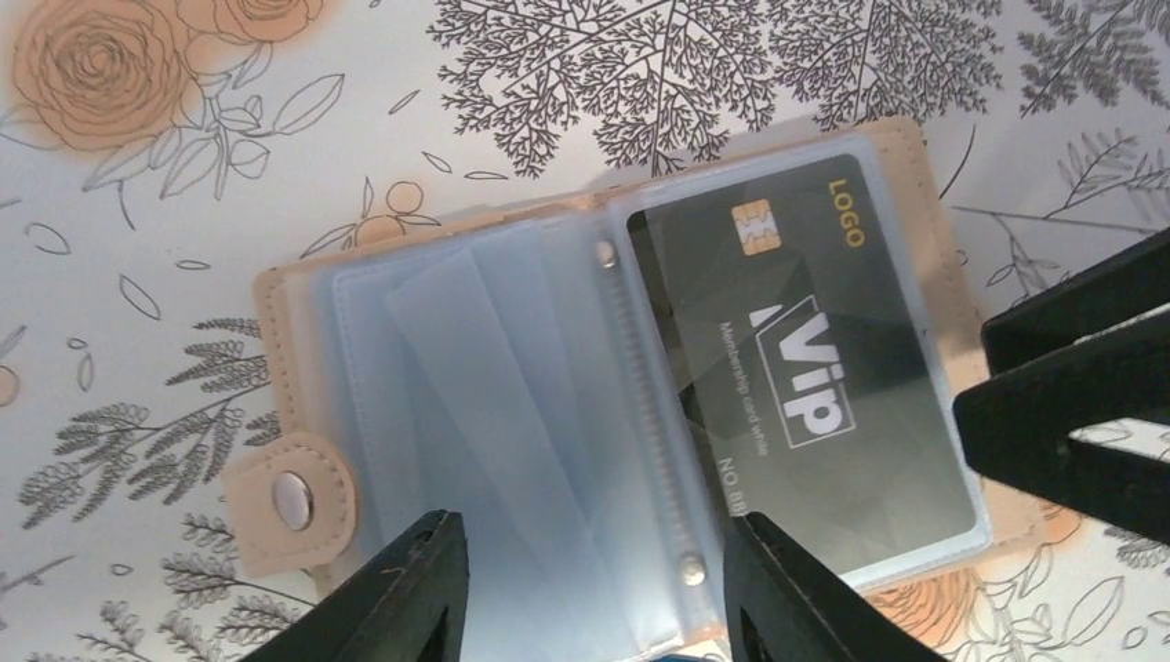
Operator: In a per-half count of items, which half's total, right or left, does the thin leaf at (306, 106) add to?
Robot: Left
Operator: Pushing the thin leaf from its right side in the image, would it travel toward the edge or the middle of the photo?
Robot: The edge
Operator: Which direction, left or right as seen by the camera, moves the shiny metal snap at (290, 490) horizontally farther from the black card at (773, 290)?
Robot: Left
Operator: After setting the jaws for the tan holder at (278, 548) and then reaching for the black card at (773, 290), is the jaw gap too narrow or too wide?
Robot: Too narrow
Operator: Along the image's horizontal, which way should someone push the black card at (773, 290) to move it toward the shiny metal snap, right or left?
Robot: Left
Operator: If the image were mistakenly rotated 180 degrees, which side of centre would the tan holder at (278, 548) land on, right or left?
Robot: Right
